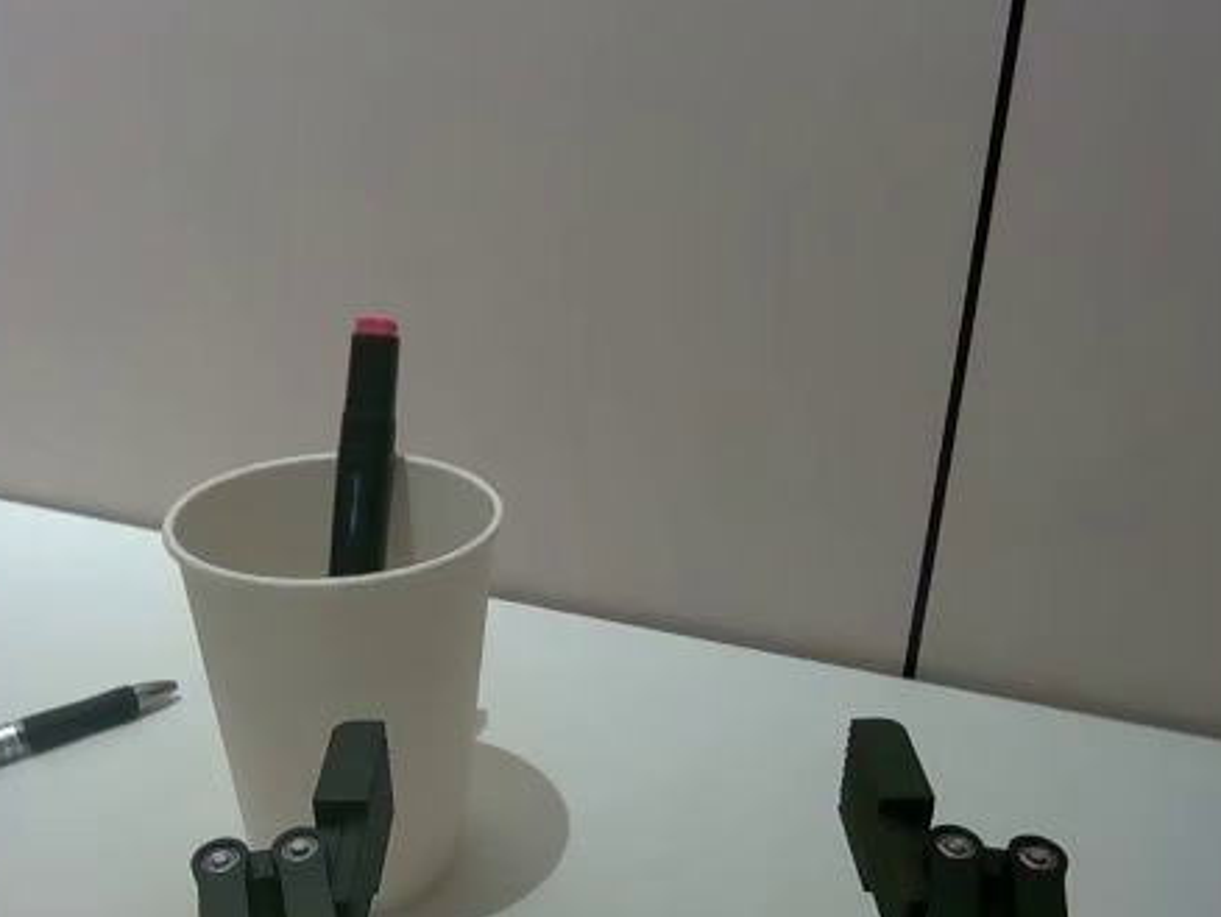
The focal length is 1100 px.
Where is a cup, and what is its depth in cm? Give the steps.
Location: (310, 650)
Endpoints: (203, 659), (474, 691)
Span in the image = √((474 − 203)² + (691 − 659)²) = 273 px
Actual span ≈ 7.0 cm
Distance from the camera = focal length × actual span / span in the image = 1100 × 7.0 / 273 = 28.2 cm
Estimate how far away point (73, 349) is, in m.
0.533
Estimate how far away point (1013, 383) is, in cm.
38.1
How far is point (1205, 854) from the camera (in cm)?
33.8
